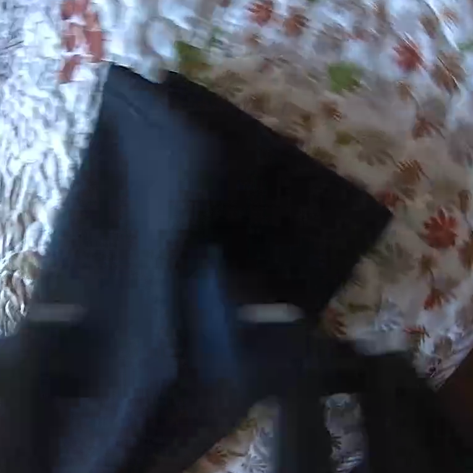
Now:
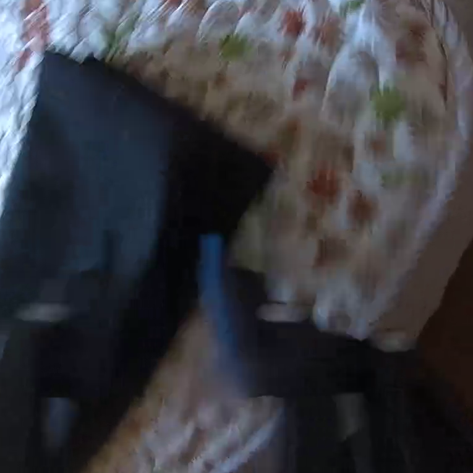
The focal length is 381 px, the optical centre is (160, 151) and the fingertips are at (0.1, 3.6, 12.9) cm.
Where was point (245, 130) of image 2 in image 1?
[360, 169]
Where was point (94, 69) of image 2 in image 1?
[175, 89]
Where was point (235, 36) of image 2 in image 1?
[344, 64]
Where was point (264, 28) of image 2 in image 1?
[377, 59]
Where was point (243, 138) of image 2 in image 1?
[359, 178]
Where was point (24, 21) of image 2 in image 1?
[66, 24]
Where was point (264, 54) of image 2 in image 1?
[379, 87]
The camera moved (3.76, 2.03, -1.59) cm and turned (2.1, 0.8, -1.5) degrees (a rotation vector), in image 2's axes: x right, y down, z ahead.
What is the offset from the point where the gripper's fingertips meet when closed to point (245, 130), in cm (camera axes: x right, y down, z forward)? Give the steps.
Match in image 1: (360, 169)
Lens distortion: too large to triangulate
Depth by eye ≈ 13.6 cm
Right of the camera = (x - centre x) * depth / focal length = (245 - 160) * 13.6 / 381 = 3.0 cm
Down from the camera = (y - centre y) * depth / focal length = (130 - 151) * 13.6 / 381 = -0.7 cm
From the fingertips = (right, down, depth) - fingertips = (3.0, -0.7, 13.6) - (0.1, 3.6, 12.9) = (2.9, -4.3, 0.7) cm
Would the fingertips close on that exact spot? no
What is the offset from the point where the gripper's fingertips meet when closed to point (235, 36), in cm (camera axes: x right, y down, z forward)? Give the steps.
Match in image 1: (344, 64)
Lens distortion: too large to triangulate
Depth by eye ≈ 14.4 cm
Right of the camera ≈ 3.0 cm
Down from the camera ≈ -4.6 cm
From the fingertips = (right, down, depth) - fingertips = (3.0, -4.6, 14.4) - (0.1, 3.6, 12.9) = (2.9, -8.2, 1.5) cm
Would the fingertips close on that exact spot? no
